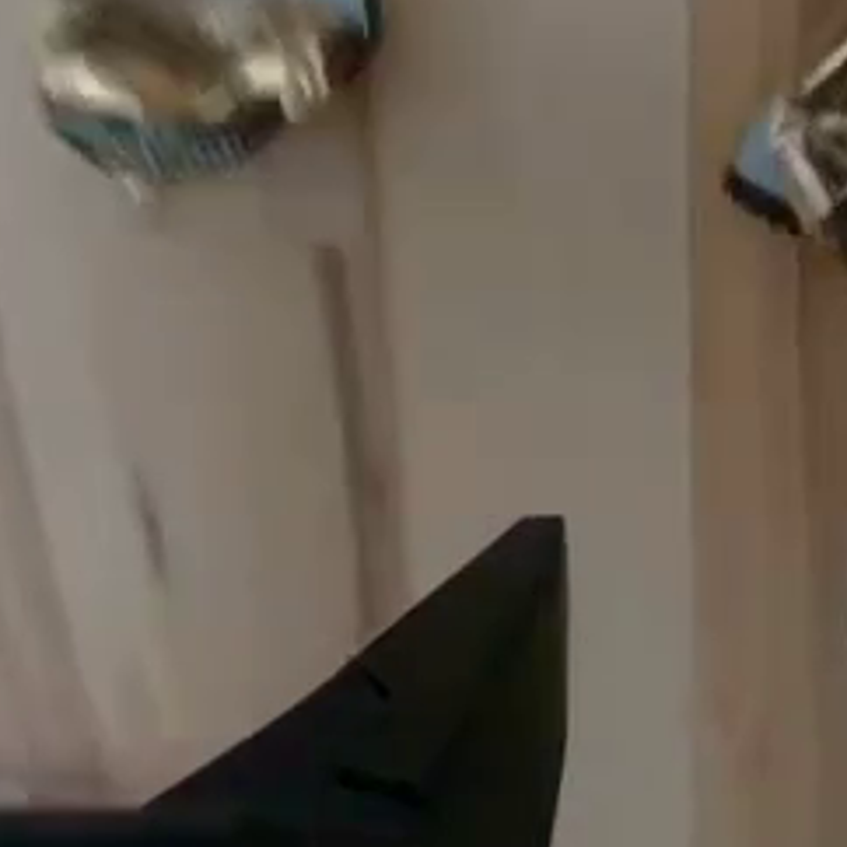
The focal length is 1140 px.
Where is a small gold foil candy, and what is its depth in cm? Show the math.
Pixel: (194, 61)
Endpoints: (40, 78), (355, 78)
Size in the image = 355 - 40 = 315 px
True size ≈ 3.9 cm
Distance = focal length · true size / size in the image = 1140 · 3.9 / 315 = 14.1 cm
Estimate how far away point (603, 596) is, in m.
0.168
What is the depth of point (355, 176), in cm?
15.5
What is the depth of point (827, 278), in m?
0.142
